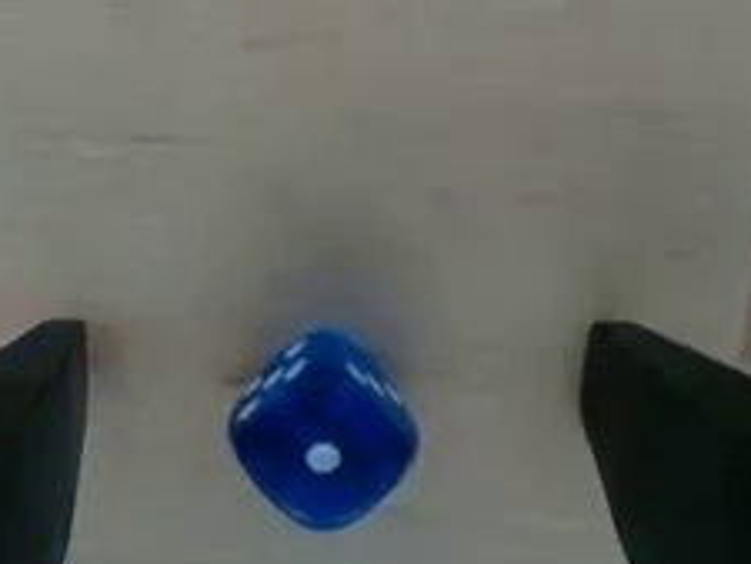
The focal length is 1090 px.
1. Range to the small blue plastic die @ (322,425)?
About 4.0 inches.
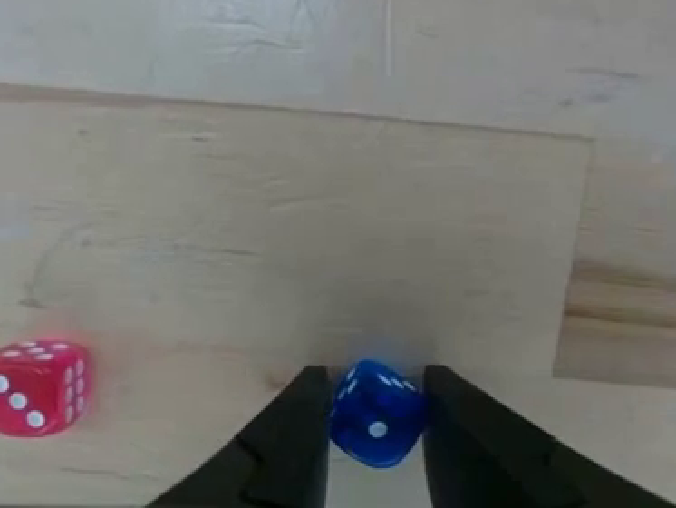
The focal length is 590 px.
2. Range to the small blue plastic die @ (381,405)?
About 3.9 inches.
